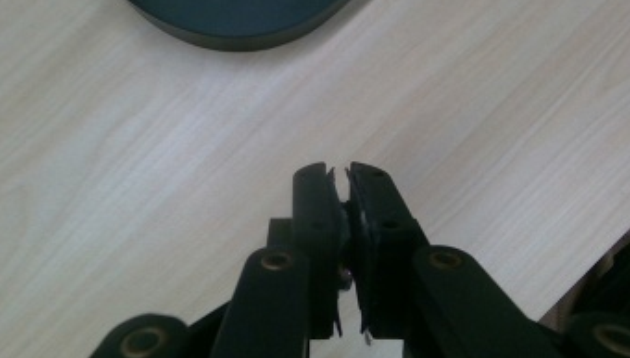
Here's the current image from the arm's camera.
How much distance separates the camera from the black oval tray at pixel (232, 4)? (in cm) 20.7cm
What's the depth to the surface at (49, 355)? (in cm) 20.7cm
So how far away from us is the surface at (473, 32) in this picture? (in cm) 22.4cm
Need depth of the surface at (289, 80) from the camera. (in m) 0.213m
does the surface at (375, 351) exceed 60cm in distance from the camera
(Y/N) N
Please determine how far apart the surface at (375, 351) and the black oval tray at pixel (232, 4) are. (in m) 0.205m
